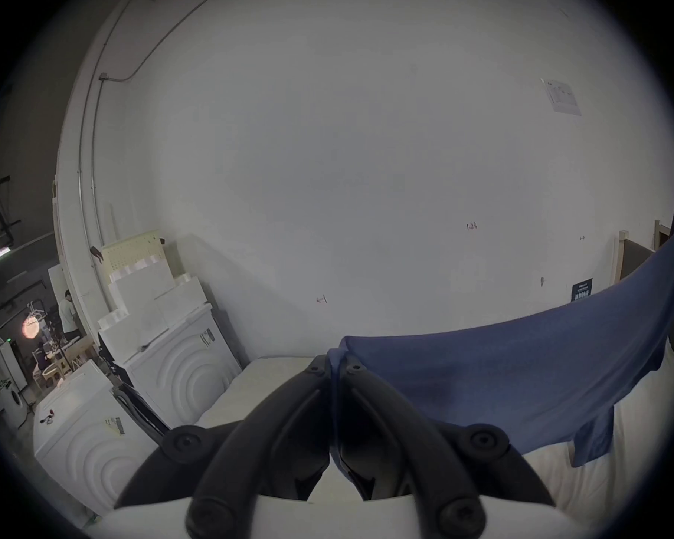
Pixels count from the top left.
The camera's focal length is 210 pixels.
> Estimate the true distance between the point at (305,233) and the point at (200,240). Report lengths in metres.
0.65 metres
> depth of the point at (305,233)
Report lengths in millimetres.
831 millimetres
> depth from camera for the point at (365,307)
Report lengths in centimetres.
87 centimetres
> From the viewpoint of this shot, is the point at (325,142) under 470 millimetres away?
no
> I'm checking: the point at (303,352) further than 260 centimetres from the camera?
no
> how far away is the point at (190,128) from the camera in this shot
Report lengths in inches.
31 inches
